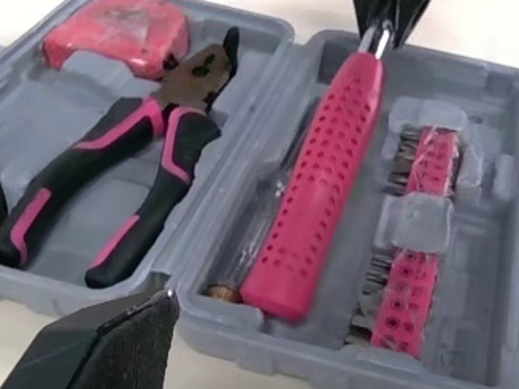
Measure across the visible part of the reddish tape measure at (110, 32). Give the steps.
Real span ≈ 6.5 cm
Endpoints: (55, 26), (189, 42)
Apparent span = sqrt((189 - 55)^2 + (42 - 26)^2) = 135 px
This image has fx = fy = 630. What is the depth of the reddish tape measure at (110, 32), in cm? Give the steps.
Distance = focal length * real span / apparent span = 630 * 6.5 / 135 = 30.3 cm
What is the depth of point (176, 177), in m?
0.245
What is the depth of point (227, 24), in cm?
33.0
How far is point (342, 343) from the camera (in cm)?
21.0
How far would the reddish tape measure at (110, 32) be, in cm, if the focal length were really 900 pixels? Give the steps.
Distance = focal length * real span / apparent span = 900 * 6.5 / 135 = 43.3 cm
